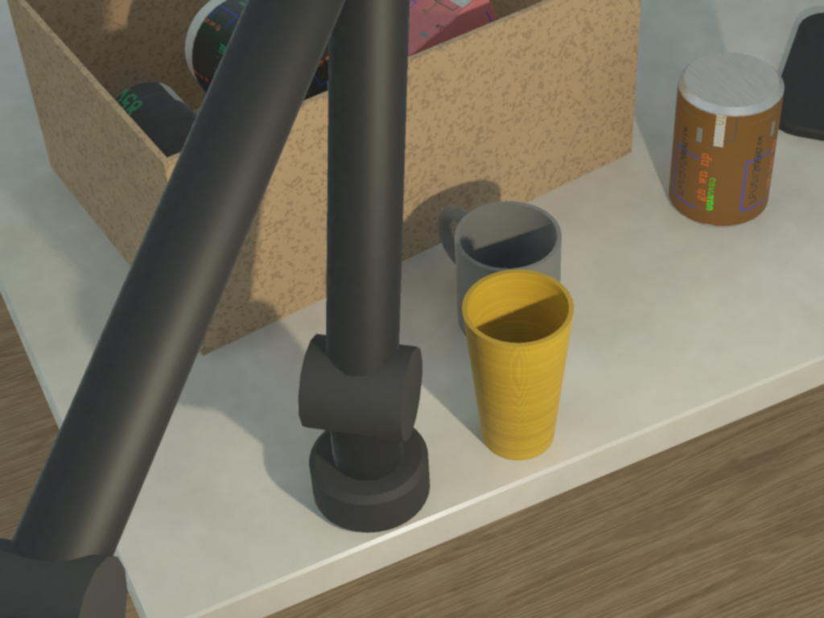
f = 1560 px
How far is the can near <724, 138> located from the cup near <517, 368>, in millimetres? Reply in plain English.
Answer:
The vector from the can near <724, 138> to the cup near <517, 368> has a length of 273 mm.
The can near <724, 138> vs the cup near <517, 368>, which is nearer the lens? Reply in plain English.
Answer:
Of the can near <724, 138> and the cup near <517, 368>, nearest the camera position is the cup.
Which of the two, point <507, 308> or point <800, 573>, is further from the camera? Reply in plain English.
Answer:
Given point <507, 308> and point <800, 573>, the farther one from the lens is point <800, 573>.
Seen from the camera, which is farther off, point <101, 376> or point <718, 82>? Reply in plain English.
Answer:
In this photo, of point <101, 376> and point <718, 82>, the more distant one is point <718, 82>.
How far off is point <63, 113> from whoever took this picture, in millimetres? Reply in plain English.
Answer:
The z-distance from the camera to point <63, 113> is 1134 mm.
